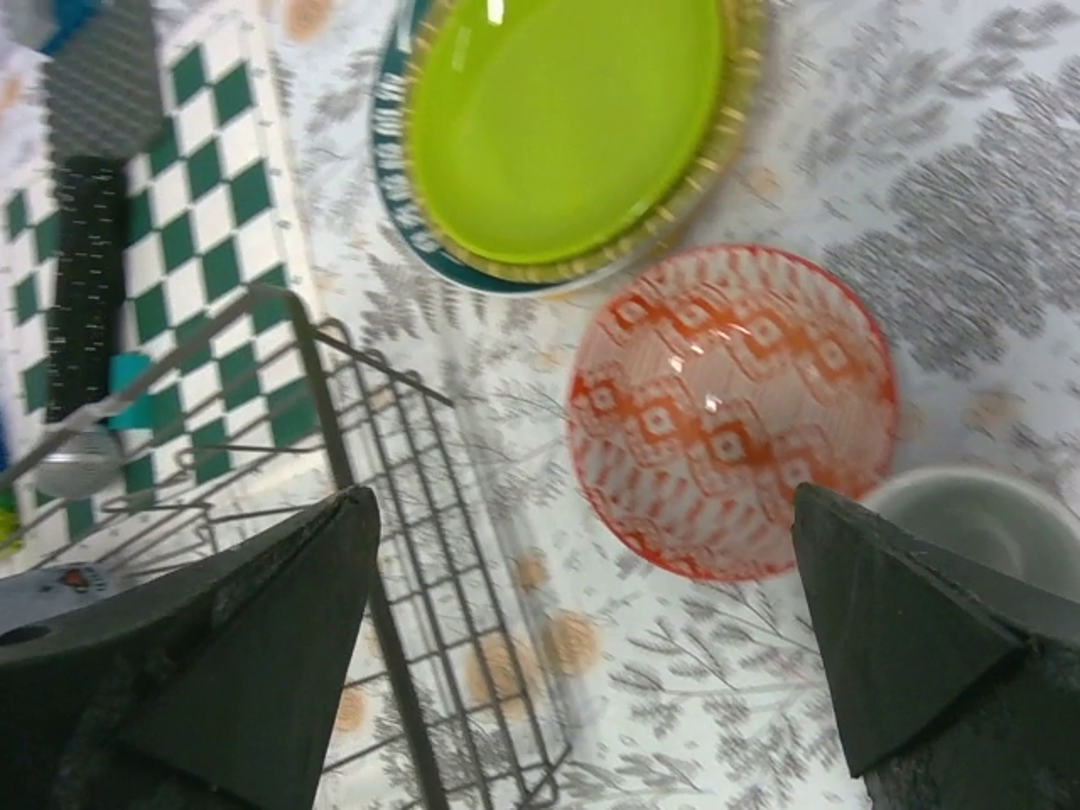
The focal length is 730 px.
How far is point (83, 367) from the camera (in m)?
0.48
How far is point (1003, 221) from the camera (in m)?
0.27
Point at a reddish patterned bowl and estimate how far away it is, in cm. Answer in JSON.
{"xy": [731, 405], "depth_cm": 30.0}
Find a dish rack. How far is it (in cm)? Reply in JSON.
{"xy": [463, 734], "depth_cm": 34.8}
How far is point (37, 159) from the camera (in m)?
0.58
